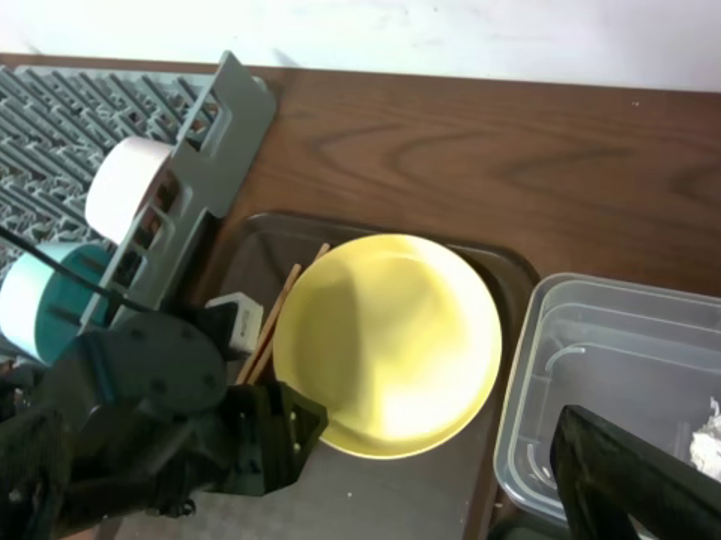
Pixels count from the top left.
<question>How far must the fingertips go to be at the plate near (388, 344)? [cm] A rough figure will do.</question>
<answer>about 32 cm</answer>
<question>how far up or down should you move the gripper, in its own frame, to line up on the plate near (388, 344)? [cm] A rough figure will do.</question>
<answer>down by 16 cm</answer>
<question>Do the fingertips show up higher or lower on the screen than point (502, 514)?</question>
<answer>higher</answer>
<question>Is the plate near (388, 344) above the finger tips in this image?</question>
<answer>yes</answer>
